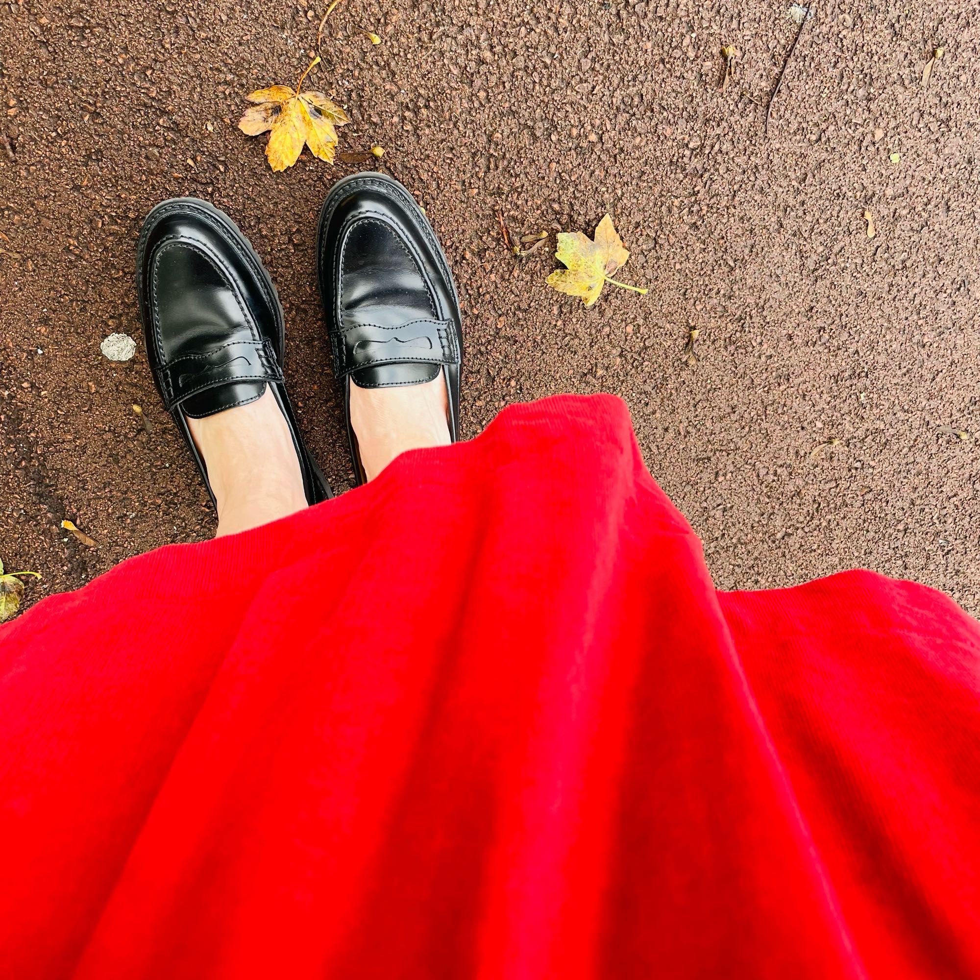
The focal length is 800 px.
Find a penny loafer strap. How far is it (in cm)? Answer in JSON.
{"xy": [394, 345], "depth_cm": 62.2}
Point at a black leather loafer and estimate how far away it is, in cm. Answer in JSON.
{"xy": [387, 293], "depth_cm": 62.6}
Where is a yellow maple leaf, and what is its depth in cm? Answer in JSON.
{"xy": [293, 121], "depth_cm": 57.8}
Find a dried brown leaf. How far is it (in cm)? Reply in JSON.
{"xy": [589, 262], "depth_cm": 61.8}
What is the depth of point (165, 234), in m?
0.579
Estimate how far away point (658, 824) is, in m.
0.315
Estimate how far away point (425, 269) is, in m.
0.618
